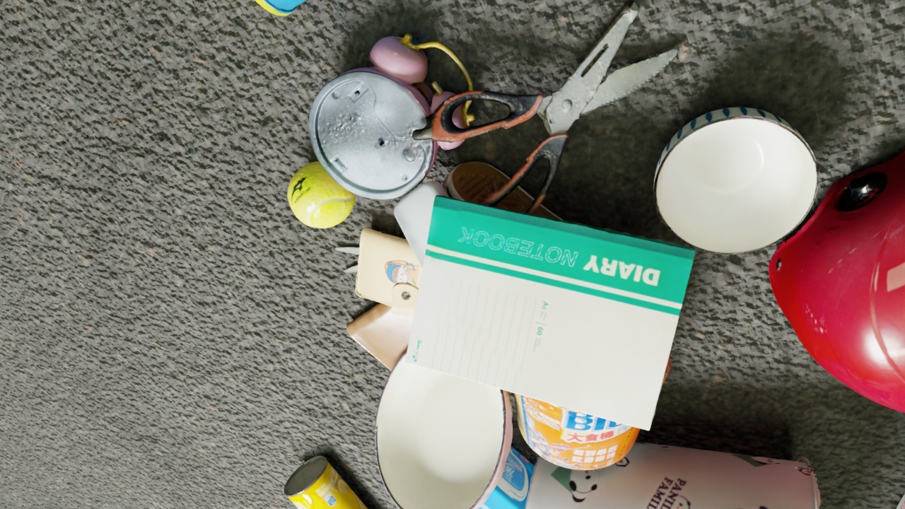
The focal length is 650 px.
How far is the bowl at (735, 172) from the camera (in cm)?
52.0
